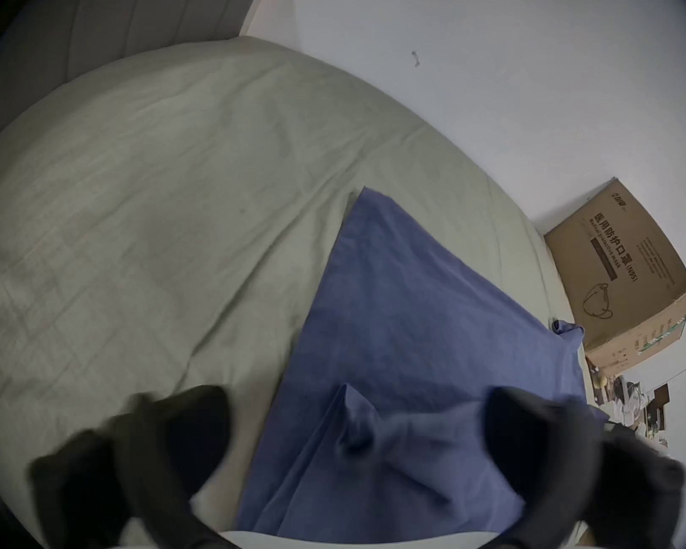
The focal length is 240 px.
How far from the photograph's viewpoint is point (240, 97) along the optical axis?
246 millimetres

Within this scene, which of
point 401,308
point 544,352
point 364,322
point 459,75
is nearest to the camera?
point 364,322

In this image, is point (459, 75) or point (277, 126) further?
point (459, 75)

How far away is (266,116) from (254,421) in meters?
0.31

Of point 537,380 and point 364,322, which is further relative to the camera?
point 537,380

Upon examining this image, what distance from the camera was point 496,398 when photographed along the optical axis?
0.234ft

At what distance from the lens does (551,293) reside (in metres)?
0.46

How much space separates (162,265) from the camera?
11.9 cm

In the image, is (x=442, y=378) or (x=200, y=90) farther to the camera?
(x=200, y=90)

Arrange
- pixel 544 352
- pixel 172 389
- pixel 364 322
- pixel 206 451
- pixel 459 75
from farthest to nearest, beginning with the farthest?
pixel 459 75, pixel 544 352, pixel 364 322, pixel 172 389, pixel 206 451

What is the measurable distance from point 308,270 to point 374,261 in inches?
2.38

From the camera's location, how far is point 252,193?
0.18 meters

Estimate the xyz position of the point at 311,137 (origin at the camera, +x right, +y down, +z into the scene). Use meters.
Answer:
(-0.040, -0.168, 0.262)

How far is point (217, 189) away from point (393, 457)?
0.22 m

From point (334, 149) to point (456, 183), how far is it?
0.990ft

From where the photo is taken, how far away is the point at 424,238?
239mm

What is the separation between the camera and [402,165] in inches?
13.41

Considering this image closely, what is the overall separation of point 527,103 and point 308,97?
758 millimetres

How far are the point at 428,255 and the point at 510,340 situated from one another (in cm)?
16.0

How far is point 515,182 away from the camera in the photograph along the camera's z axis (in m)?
0.74

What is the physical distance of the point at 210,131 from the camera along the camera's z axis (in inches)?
7.50

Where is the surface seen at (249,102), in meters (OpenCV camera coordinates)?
(-0.127, -0.226, 0.249)

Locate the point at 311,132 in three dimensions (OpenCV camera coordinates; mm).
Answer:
(-42, -180, 269)
